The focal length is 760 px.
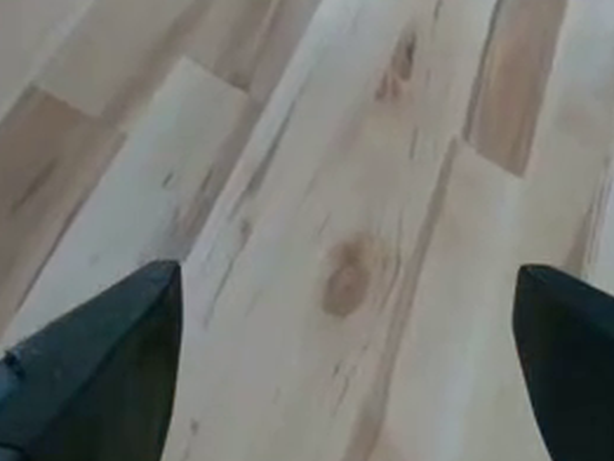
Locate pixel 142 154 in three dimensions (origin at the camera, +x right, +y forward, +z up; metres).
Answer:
(-0.067, 0.307, 0.031)

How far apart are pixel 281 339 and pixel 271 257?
0.111 ft

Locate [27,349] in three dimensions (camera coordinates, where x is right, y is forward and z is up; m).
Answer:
(-0.028, 0.077, -0.012)

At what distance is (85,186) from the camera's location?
0.293 metres

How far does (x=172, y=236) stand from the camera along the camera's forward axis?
0.300 m

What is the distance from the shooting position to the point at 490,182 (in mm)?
377

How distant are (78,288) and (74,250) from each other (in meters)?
0.014

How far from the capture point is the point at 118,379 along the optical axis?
0.077 m

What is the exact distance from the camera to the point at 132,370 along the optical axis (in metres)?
0.081

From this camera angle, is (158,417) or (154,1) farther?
(154,1)

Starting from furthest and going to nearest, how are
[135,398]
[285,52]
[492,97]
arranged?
[492,97], [285,52], [135,398]

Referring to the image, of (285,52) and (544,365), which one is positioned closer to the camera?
(544,365)

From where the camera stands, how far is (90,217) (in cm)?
29.0

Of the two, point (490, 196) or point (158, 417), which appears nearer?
point (158, 417)

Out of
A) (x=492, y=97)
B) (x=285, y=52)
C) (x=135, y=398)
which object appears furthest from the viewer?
(x=492, y=97)

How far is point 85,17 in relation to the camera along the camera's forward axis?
318 mm

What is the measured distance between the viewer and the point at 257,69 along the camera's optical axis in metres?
0.345

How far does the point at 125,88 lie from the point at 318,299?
0.119 metres

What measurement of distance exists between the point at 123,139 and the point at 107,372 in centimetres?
24.4

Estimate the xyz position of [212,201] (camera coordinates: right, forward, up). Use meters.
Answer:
(-0.039, 0.313, 0.012)

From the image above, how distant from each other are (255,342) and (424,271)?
0.088 metres

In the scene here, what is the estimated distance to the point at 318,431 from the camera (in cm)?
29.7
